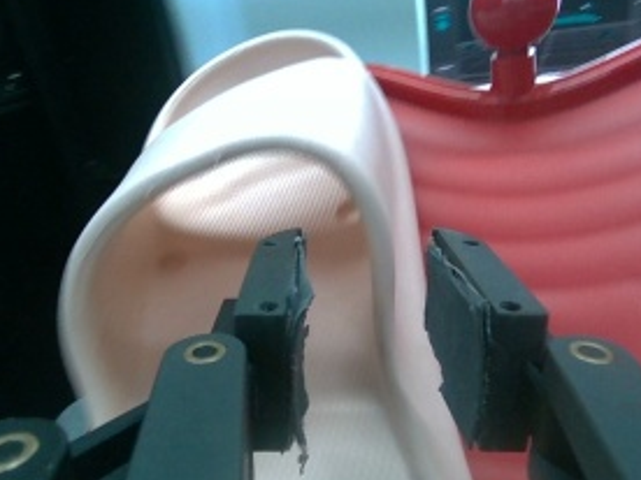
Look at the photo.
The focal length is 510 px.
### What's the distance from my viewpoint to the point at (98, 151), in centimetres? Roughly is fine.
about 132 centimetres

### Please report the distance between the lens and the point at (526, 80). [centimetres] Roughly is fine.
about 19 centimetres

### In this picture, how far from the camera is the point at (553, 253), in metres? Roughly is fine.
about 0.17 metres

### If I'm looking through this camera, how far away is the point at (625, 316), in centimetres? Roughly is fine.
about 15 centimetres

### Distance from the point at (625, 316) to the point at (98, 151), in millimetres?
about 1375 millimetres

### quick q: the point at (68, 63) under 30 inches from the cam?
no

